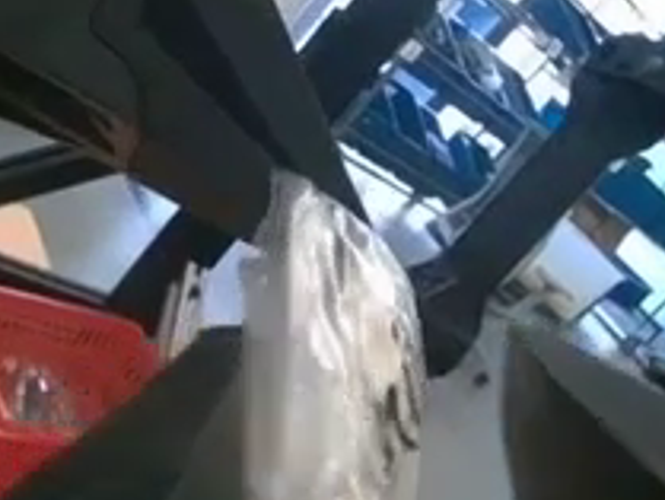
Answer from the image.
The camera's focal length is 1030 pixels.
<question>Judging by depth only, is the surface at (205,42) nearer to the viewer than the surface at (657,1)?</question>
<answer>yep</answer>
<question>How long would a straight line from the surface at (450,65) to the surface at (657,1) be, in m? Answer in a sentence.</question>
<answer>Taking depth into account, the surface at (450,65) and the surface at (657,1) are 1.138 m apart.</answer>
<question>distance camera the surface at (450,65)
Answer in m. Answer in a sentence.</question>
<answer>The surface at (450,65) sits 4.440 m from the camera.</answer>
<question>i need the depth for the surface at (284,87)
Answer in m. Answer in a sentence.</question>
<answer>The range from the camera to the surface at (284,87) is 0.154 m.</answer>
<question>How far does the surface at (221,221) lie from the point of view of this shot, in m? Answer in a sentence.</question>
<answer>The z-distance from the camera to the surface at (221,221) is 0.153 m.</answer>
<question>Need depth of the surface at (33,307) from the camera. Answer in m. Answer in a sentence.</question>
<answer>The estimated depth of the surface at (33,307) from the camera is 0.608 m.</answer>
